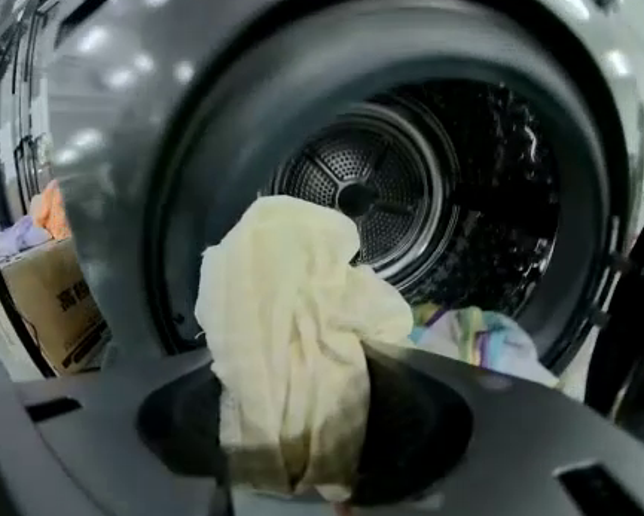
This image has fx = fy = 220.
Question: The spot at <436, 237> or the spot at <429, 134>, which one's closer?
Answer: the spot at <429, 134>

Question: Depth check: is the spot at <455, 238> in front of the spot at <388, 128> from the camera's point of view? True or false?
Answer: false

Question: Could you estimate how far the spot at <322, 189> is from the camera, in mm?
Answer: 572 mm

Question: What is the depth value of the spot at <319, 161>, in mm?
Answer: 545 mm

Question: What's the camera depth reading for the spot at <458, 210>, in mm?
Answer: 571 mm

